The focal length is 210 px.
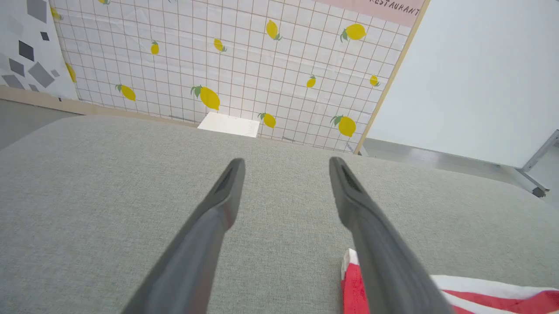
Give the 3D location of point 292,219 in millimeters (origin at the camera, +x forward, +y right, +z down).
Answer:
(266, 18, 86)

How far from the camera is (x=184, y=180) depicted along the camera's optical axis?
0.283 metres

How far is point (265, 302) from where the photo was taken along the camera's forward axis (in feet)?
0.614

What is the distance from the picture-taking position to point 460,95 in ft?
3.123

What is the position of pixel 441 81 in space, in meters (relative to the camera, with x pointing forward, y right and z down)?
(0.922, 0.715, -0.296)

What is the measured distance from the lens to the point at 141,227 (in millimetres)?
222

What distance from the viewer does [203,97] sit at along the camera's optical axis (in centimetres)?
82.2

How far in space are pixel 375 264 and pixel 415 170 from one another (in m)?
0.440

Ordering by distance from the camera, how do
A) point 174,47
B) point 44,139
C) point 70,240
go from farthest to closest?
1. point 174,47
2. point 44,139
3. point 70,240

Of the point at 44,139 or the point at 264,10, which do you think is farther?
the point at 264,10

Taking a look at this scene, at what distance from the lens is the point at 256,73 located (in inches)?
30.09

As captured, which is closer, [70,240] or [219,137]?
[70,240]

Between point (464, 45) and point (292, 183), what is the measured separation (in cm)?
101.5

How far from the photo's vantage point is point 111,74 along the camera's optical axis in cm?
78.0

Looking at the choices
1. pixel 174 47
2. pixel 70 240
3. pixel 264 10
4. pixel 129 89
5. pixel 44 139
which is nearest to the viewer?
pixel 70 240

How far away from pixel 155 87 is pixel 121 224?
2.374ft

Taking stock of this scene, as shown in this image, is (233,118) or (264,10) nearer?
(264,10)

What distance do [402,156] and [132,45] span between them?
1.222 metres

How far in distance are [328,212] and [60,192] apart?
321mm

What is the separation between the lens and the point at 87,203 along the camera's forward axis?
232 millimetres

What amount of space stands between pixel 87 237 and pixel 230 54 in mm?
668

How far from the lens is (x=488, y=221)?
1.114 ft

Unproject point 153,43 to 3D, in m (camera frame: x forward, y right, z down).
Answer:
(0.717, -0.418, -0.358)
